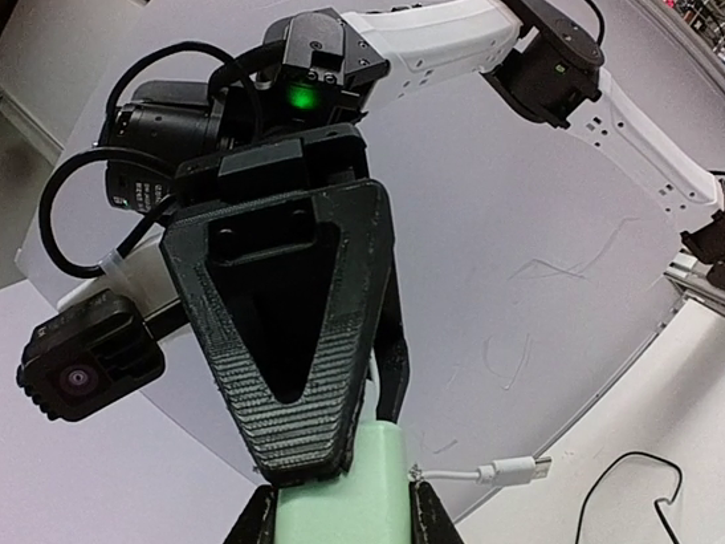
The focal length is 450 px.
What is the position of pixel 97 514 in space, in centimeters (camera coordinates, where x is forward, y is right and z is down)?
(49.7, -37.0, 34.3)

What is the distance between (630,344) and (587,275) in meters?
0.140

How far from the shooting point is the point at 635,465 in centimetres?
44.7

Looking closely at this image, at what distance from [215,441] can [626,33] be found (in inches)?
38.18

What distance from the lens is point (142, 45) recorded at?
0.624 metres

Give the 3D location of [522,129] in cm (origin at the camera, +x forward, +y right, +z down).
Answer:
(59.3, 22.9, -20.1)

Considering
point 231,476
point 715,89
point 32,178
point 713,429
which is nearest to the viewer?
point 713,429

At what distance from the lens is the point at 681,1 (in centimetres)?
164.8

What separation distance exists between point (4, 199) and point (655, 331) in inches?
63.13

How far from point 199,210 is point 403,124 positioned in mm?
535

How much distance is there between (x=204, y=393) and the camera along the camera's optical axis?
2.429ft

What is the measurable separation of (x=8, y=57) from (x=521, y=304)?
1.800 m

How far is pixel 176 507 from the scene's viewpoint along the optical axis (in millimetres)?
606

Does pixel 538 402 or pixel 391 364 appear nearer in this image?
pixel 391 364

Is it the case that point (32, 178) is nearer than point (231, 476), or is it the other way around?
point (231, 476)

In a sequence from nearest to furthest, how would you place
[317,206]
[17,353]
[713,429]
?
[317,206] < [713,429] < [17,353]

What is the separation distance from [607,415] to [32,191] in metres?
1.580

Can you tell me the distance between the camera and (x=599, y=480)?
48.2cm

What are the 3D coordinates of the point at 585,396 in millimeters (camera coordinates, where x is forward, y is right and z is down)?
(650, 360, 198)

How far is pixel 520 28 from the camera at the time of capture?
13.00 inches

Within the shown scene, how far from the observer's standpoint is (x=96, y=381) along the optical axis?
0.142 metres

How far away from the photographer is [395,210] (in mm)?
642
